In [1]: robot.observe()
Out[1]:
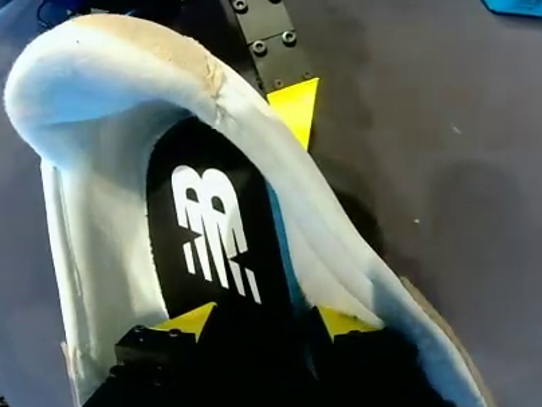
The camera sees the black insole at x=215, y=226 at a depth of eleven centimetres.
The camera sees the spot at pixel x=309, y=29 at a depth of fifteen centimetres.
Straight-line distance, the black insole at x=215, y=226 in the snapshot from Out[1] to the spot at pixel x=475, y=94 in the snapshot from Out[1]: eighteen centimetres.
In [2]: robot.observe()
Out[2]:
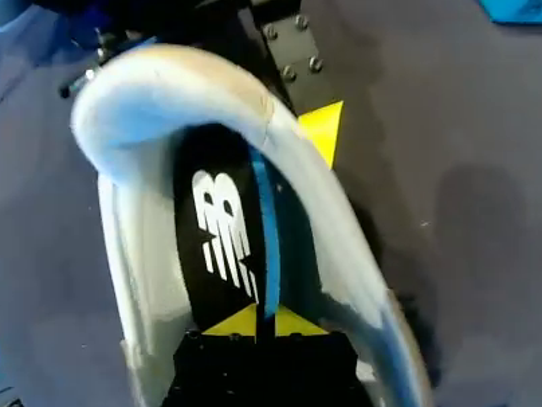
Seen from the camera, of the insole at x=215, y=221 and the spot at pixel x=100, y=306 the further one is the spot at pixel x=100, y=306.
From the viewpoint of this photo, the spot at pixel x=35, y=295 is nineteen centimetres away.
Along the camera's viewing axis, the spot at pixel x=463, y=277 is fifteen centimetres out.
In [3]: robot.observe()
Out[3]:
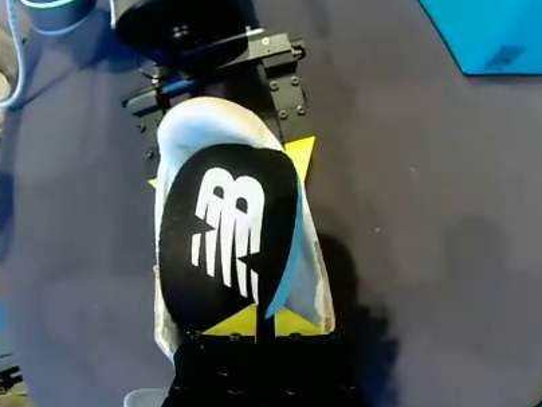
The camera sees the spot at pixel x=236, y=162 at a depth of eleven centimetres.
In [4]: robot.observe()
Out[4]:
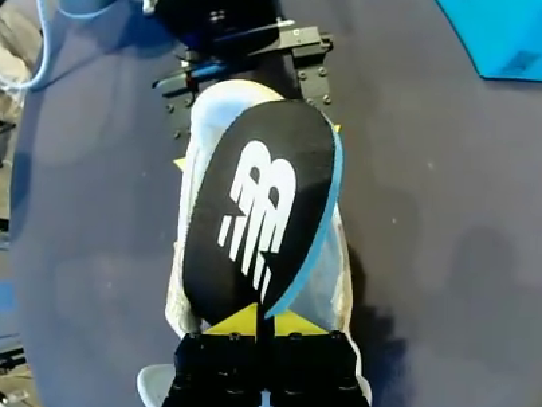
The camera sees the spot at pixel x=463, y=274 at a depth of twenty centimetres.
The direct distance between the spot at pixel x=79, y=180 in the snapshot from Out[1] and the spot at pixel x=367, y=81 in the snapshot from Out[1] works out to fifteen centimetres.
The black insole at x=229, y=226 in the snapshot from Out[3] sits eleven centimetres from the camera.
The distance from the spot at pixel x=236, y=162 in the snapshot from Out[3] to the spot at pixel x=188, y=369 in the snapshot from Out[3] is eight centimetres.
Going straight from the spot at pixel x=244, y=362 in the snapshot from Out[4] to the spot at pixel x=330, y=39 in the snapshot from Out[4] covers nineteen centimetres.
